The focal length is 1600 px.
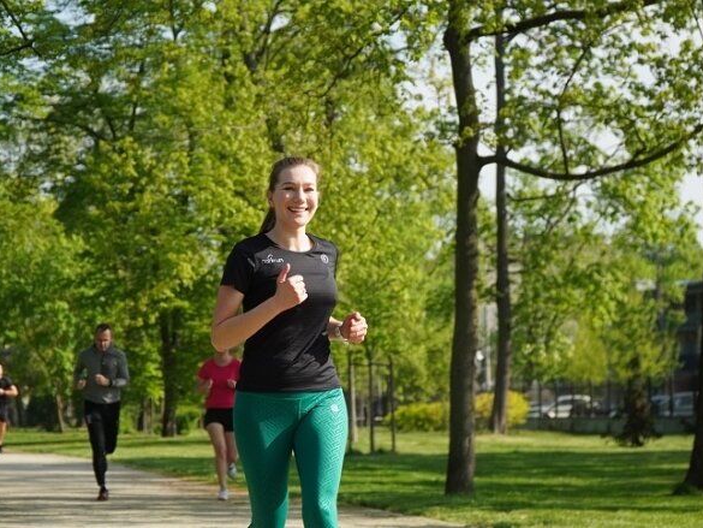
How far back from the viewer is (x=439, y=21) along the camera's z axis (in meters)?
16.3

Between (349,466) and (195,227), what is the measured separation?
447 inches

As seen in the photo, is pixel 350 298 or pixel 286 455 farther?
pixel 350 298

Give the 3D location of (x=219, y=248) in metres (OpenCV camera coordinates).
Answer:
(-3.04, -0.36, 36.81)

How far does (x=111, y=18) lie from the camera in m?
19.0

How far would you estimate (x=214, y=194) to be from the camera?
30881mm

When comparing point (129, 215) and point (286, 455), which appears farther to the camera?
point (129, 215)

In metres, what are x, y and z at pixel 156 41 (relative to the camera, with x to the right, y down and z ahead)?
(-4.85, -5.54, 39.80)

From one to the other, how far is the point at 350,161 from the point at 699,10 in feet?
51.4

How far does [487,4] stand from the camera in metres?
16.4

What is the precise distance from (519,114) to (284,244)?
11.4m

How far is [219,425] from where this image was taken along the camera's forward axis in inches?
712

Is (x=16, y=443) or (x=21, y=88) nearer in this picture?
(x=21, y=88)

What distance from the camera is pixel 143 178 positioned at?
101 feet

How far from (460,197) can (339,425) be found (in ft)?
39.1

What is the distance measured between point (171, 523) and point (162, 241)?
2226 centimetres

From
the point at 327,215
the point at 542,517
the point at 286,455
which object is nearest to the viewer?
the point at 286,455

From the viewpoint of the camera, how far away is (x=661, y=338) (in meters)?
68.2

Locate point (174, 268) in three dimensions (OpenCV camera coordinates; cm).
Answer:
(-364, 10, 3295)

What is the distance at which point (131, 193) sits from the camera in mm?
38038

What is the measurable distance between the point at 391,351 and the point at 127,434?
18595 mm

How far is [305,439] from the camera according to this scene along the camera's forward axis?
6.81m

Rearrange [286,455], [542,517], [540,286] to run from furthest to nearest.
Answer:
1. [540,286]
2. [542,517]
3. [286,455]
